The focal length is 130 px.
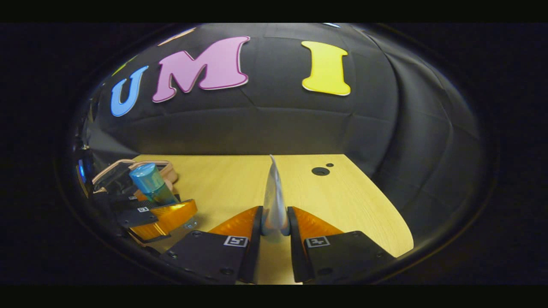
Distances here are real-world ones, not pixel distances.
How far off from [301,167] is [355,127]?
0.992 ft

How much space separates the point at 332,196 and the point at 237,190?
230mm

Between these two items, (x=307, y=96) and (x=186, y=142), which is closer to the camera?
(x=307, y=96)

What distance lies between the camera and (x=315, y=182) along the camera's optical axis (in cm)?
33.7

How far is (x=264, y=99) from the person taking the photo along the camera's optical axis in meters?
0.350

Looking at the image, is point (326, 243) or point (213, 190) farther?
point (213, 190)

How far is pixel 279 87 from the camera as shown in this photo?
12.69 inches

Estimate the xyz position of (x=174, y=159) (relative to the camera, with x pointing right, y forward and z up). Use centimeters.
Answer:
(-44.8, 44.7, 2.3)

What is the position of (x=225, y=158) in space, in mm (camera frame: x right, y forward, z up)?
(-184, 469, 23)

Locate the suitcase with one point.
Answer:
(124, 169)

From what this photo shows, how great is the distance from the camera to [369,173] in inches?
25.02

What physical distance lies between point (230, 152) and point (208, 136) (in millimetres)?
118

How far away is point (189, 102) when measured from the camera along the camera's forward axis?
31.4cm

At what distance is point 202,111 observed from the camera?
34.9 centimetres

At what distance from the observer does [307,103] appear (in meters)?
0.364

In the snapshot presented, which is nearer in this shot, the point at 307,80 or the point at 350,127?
the point at 307,80

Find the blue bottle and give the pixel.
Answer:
(152, 183)

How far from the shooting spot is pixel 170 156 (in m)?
0.478

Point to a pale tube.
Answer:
(274, 200)

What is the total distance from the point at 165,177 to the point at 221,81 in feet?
1.206
